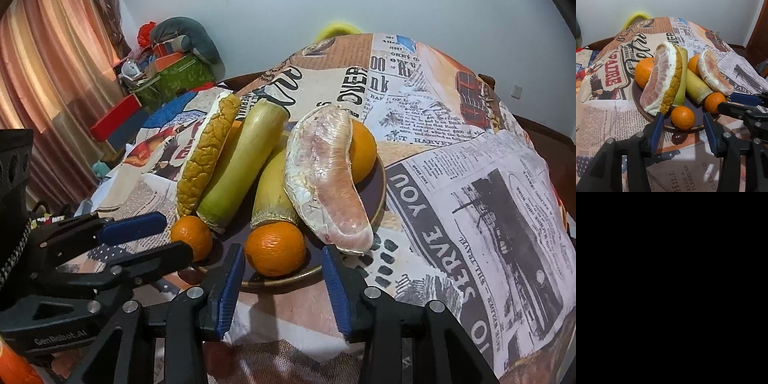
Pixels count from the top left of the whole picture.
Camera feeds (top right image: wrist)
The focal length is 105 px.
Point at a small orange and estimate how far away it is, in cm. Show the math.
Position in the image: (683, 117)
Edges: (672, 110), (693, 125)
Span in the image = √((693 − 672)² + (125 − 110)²) = 26 px
Real span ≈ 3.4 cm
Depth = focal length × real span ÷ span in the image = 105 × 3.4 ÷ 26 = 13.7 cm
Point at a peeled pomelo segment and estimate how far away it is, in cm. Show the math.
Position in the image: (711, 73)
Edges: (700, 53), (725, 96)
Span in the image = √((725 − 700)² + (96 − 53)²) = 50 px
Real span ≈ 9.2 cm
Depth = focal length × real span ÷ span in the image = 105 × 9.2 ÷ 50 = 19.3 cm
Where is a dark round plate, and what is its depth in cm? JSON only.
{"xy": [636, 96], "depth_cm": 17.1}
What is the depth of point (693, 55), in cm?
33.2
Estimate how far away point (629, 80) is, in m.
0.201
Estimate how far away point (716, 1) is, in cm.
108.9
